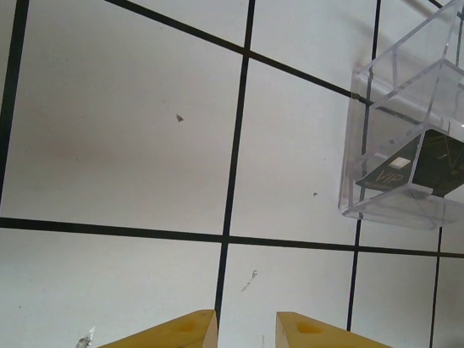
In the wrist camera view, aligning the jaws with the dark card @ (450, 161) takes a move of 0.127 meters right and 0.005 meters up.
The dark card @ (450, 161) sits 0.206 meters from the camera.
